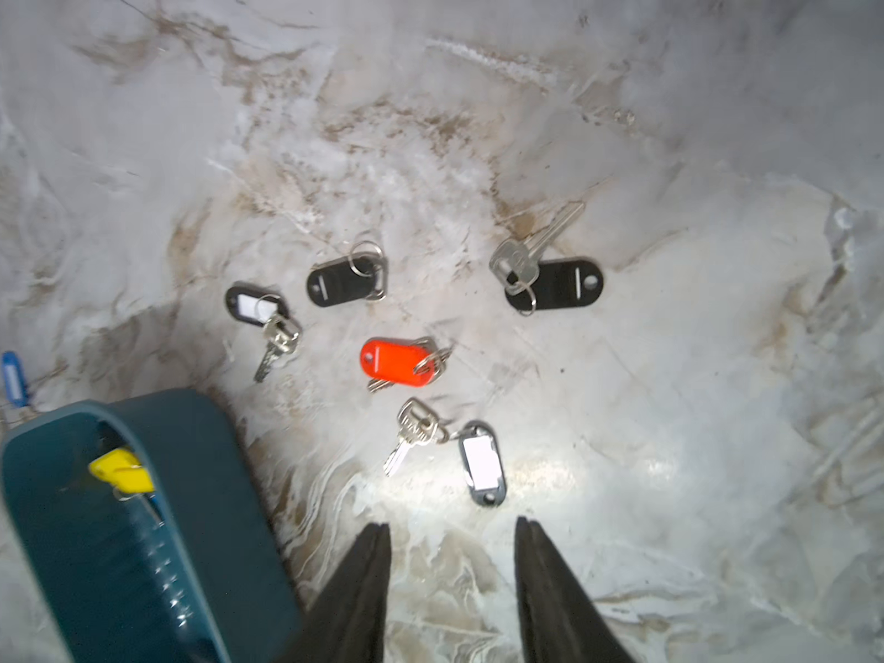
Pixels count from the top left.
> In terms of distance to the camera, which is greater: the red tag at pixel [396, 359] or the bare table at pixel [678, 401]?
the red tag
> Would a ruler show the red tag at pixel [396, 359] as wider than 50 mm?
no
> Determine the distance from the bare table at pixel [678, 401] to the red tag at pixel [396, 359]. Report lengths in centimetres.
15.0 cm
